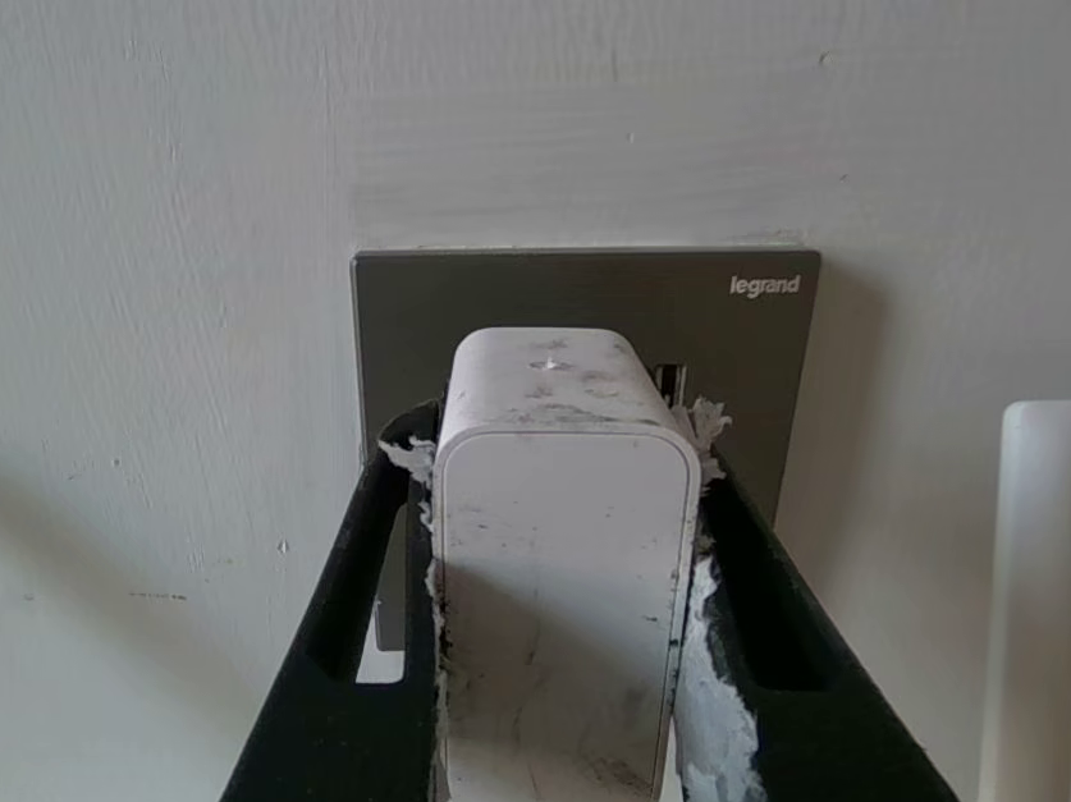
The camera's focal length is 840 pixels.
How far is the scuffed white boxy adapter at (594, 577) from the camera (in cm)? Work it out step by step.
True size ≈ 3.1 cm
Edges: (438, 574), (689, 580)
Size in pixels = √((689 - 438)² + (580 - 574)²) = 251 px
Distance from the camera = focal length × true size / size in pixels = 840 × 3.1 / 251 = 10.4 cm
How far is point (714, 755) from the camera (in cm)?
9.1
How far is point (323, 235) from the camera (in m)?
0.175
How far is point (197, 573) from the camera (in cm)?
20.8
